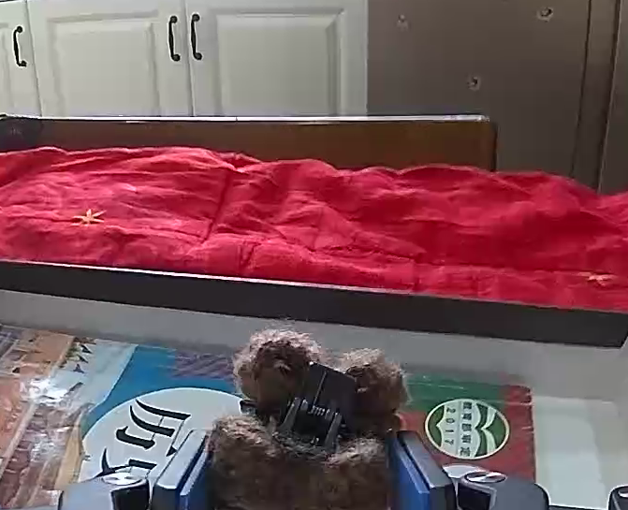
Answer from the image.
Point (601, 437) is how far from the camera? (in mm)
226 mm.
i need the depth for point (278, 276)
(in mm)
It's roughly 335 mm from the lens.
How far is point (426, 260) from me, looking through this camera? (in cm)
36.2 cm.
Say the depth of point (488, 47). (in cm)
The camera is 117.4 cm from point (488, 47).
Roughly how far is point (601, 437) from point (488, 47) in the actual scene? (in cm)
Best guess: 106.3 cm.
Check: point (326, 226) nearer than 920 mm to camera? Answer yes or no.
yes
